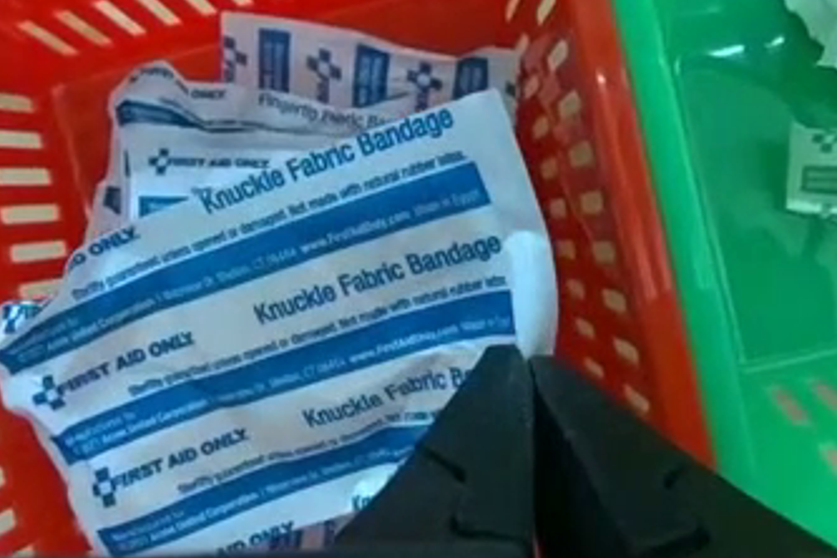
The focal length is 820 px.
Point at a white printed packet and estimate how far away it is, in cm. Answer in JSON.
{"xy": [262, 330], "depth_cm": 12.4}
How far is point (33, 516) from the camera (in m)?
0.133
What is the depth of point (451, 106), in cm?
12.1
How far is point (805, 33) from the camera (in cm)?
14.9
